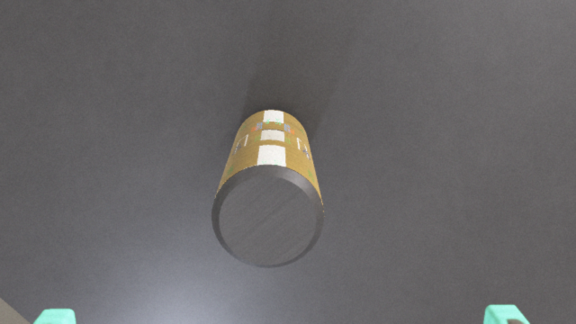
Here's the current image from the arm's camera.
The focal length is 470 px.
d_depth(the spot at pixel (401,41), the can at (268,193)): 11.1 centimetres
depth to the spot at pixel (226,185): 21.3 centimetres
viewer distance to the spot at pixel (176,89): 33.0 centimetres
